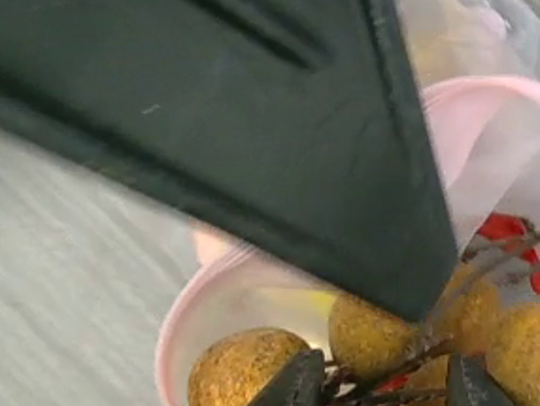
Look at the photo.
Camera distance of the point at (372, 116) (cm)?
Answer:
Roughly 9.5 cm.
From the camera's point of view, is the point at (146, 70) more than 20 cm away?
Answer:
No.
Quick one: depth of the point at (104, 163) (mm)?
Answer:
Roughly 84 mm.
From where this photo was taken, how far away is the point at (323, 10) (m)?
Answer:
Roughly 0.091 m.
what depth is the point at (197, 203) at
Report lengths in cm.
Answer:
Roughly 9.0 cm.
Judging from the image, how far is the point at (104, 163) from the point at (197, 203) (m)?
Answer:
Roughly 0.011 m.
